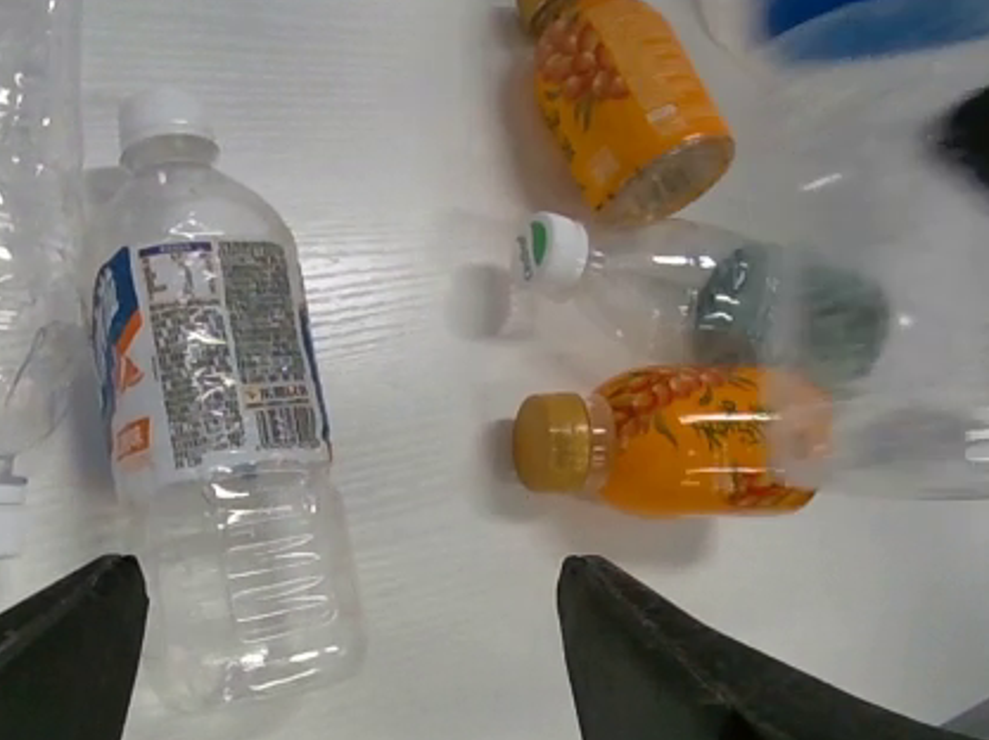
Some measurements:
For a narrow frame that holds only half the photo, left or right, which half should go in so the orange-filled bottle seen at (643, 136) is excluded?
[A] left
[B] right
Answer:
[A] left
If the image were mirrored left to right before planning, on which side, left or right, would the orange-filled bottle seen at (643, 136) appear?
[A] left
[B] right
Answer:
[A] left
